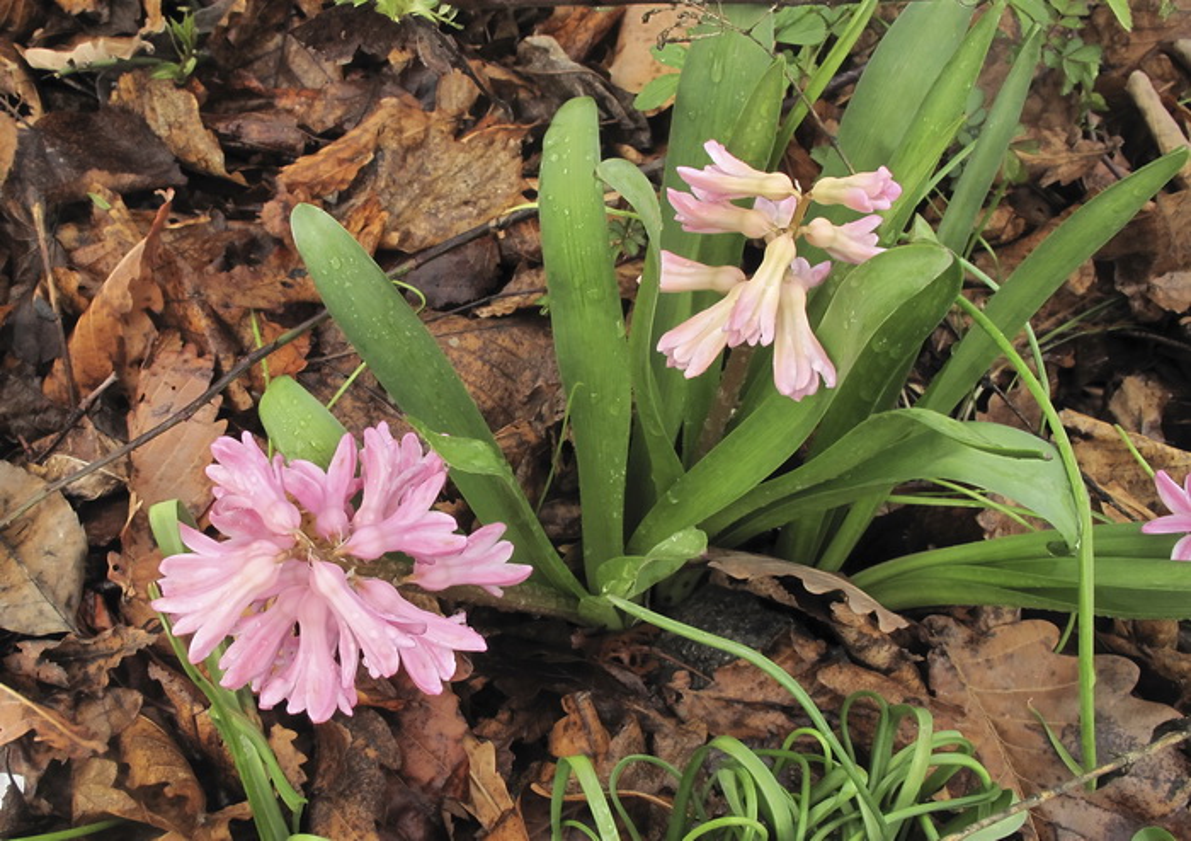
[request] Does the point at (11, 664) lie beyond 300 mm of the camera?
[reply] yes
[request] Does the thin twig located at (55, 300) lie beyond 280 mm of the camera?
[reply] yes
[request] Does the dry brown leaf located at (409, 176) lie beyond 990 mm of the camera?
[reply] no
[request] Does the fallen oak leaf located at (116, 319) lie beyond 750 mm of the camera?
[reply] no
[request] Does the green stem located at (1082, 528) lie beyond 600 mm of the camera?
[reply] no
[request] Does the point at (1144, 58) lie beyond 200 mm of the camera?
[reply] yes
